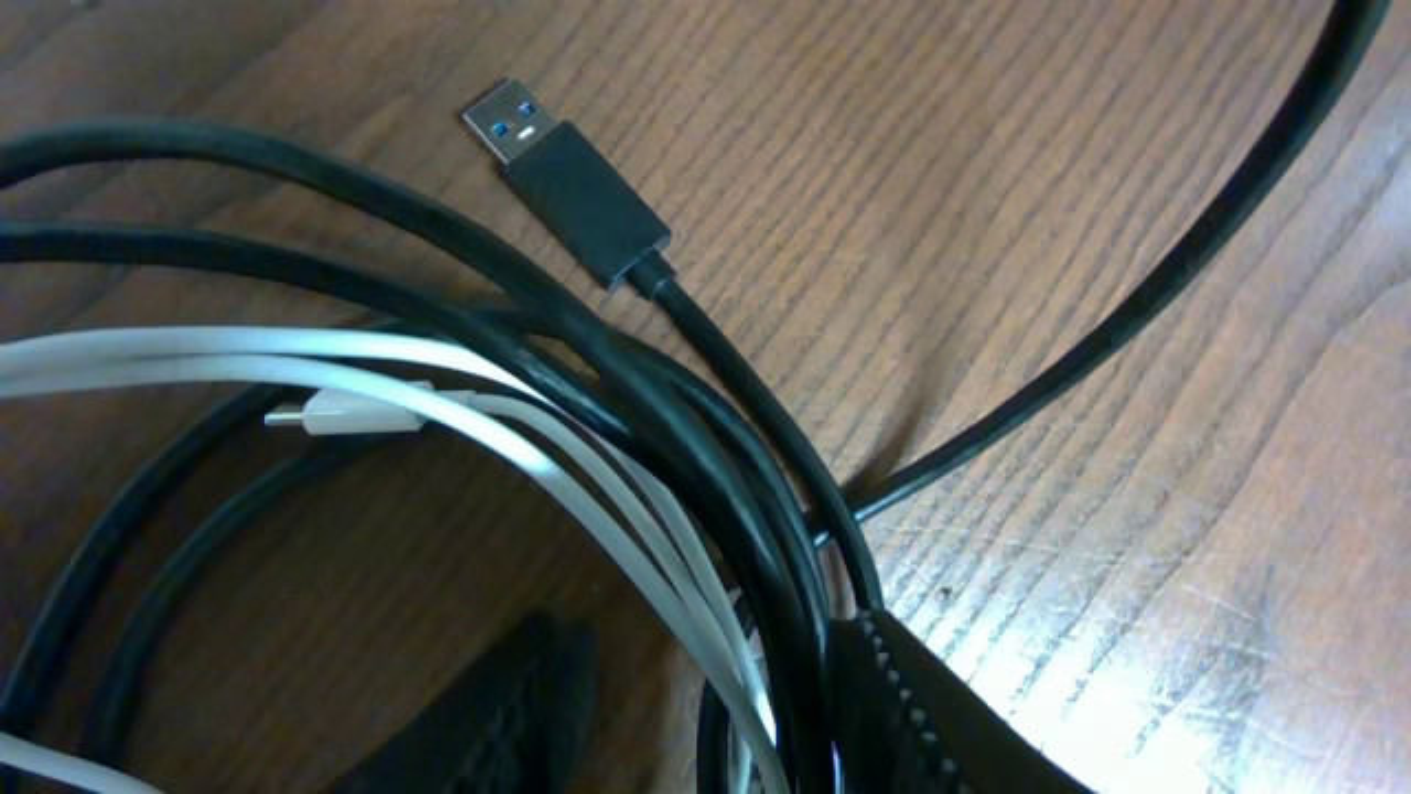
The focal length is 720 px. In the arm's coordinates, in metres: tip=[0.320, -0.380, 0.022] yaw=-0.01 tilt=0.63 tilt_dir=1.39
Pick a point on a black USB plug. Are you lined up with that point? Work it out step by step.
Black USB plug: at (565, 179)
Where the gripper would land, going straight down: (698, 644)
Error right in the picture ≈ -0.023 m
Error up in the picture ≈ 0.077 m
Picture right, in the arm's axes = (cos(yaw), sin(yaw)) = (cos(-0.01), sin(-0.01)) = (1.000, -0.010)
Picture up, in the arm's axes = (-sin(yaw), cos(yaw)) = (0.010, 1.000)
Move = error right × picture right + error up × picture up = -0.023 × (1.000, -0.010) + 0.077 × (0.010, 1.000) = (-0.022, 0.077) m
Target = tip + move = (0.320, -0.380) + (-0.022, 0.077) = (0.298, -0.303) m
Length of the move = √((-0.022)² + 0.077²) = 0.080 m
Lined up (within 0.02 m)? 0.080 ≥ 0.02, so no
